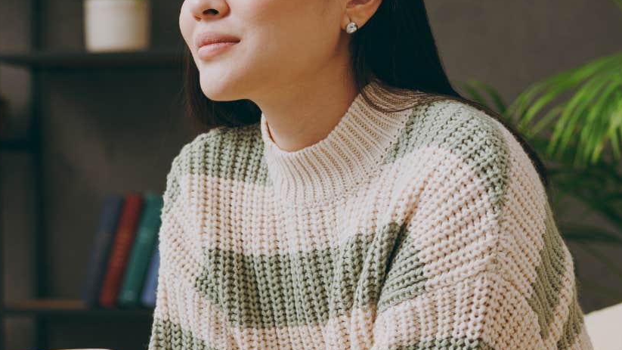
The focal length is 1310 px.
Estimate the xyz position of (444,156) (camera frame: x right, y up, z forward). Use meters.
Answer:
(0.12, 0.02, 1.17)

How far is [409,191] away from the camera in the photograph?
1.18 meters

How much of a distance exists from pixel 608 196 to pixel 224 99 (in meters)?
1.18

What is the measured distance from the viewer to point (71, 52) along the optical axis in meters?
2.76

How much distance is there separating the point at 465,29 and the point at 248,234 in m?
1.74

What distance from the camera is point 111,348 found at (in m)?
3.03

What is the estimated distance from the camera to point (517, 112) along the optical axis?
235 cm

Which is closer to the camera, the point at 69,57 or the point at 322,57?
the point at 322,57

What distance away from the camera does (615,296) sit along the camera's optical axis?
114 inches

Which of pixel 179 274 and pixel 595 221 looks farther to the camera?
pixel 595 221

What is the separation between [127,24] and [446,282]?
6.03 ft

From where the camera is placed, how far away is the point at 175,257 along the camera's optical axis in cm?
135

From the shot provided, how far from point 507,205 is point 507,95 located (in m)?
1.86

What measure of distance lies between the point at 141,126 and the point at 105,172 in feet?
0.45

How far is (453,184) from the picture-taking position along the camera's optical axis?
45.4 inches

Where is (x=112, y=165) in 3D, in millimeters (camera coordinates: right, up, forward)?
(-463, 24, 3048)

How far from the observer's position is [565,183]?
88.8 inches

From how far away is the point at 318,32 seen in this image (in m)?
1.25

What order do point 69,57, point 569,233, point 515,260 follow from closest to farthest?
point 515,260 → point 569,233 → point 69,57

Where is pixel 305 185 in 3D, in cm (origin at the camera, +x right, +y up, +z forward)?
(-1, -1, 129)

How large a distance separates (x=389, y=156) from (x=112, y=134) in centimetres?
189

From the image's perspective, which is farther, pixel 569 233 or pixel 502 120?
pixel 569 233

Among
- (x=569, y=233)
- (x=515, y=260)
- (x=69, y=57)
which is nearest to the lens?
(x=515, y=260)
